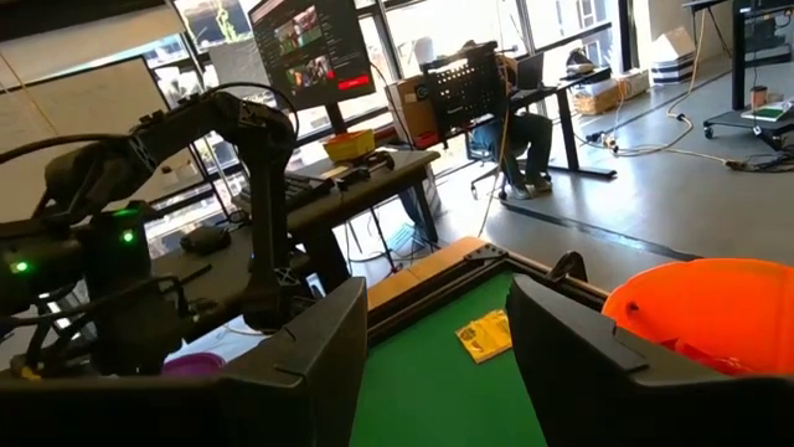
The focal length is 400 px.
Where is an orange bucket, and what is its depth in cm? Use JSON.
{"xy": [710, 303], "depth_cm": 36.9}
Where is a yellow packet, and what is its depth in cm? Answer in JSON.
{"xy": [484, 335], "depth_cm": 57.0}
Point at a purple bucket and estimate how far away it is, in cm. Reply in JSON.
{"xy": [202, 364], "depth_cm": 49.8}
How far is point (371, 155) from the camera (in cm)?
117.1
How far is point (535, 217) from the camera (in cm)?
286.7
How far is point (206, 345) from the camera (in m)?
0.838
